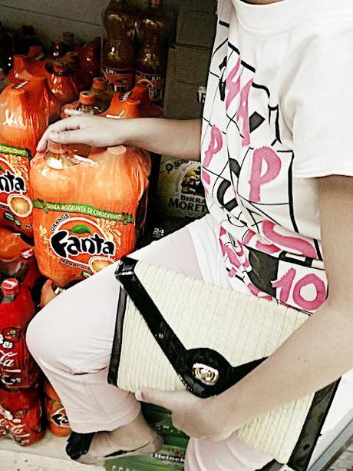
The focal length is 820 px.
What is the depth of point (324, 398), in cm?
139.6
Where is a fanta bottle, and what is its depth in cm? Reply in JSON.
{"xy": [86, 208], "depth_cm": 168.1}
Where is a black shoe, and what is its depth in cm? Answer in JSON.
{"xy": [78, 444], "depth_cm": 185.3}
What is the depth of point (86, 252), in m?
1.73
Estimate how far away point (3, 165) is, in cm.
176.8
